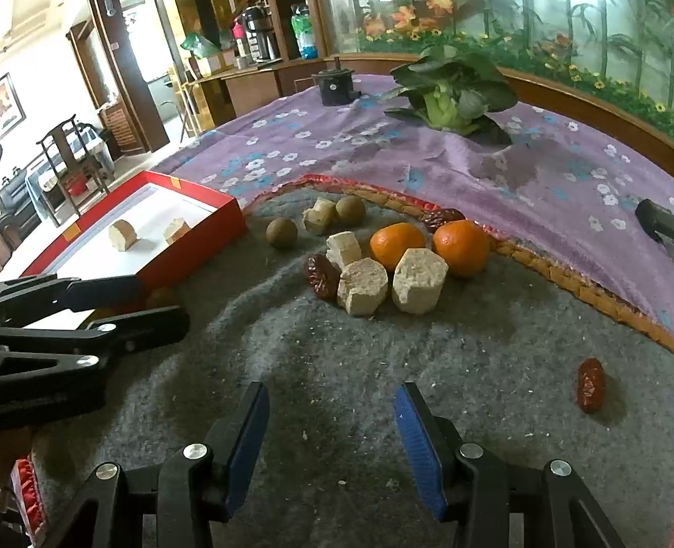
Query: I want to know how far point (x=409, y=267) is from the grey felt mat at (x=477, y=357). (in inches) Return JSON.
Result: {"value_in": 2.3}
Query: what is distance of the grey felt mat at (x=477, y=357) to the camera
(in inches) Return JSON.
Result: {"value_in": 5.7}
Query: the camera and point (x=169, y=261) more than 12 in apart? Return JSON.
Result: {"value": false}
